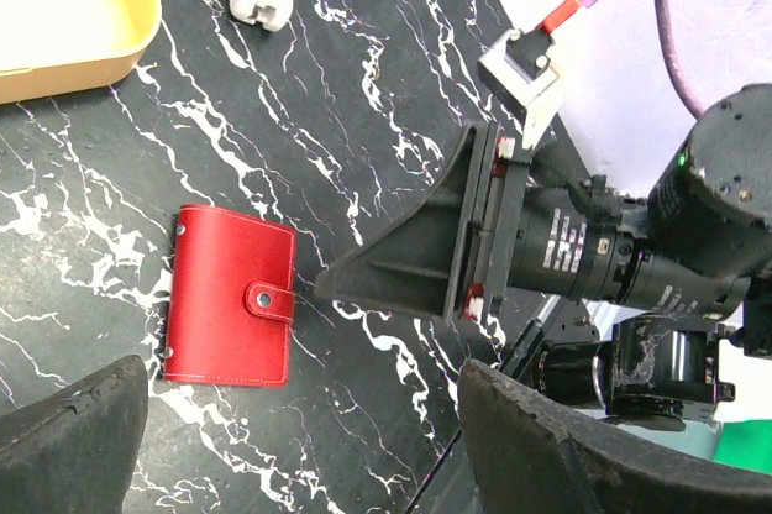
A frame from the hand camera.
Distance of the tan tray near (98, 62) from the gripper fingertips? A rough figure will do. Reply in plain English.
216 mm away.
